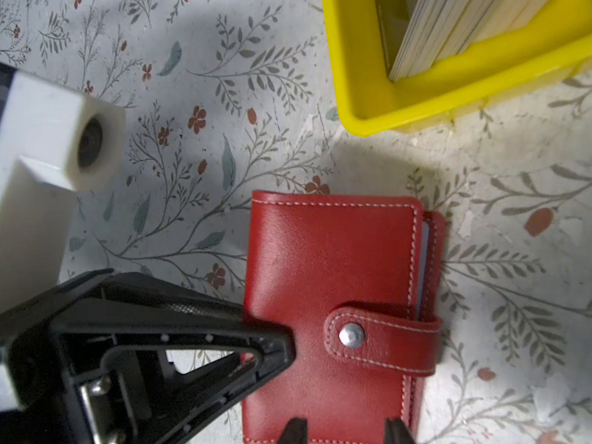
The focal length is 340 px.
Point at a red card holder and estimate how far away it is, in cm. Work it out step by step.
Pixel: (334, 248)
Endpoints: (257, 319), (440, 327)
Size in pixels = sqrt((440 - 257)^2 + (327 - 319)^2) = 183 px
True size ≈ 7.4 cm
Depth = focal length * true size / size in pixels = 340 * 7.4 / 183 = 13.7 cm
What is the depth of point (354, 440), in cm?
14.2
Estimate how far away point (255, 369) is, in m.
0.141
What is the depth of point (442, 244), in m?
0.144
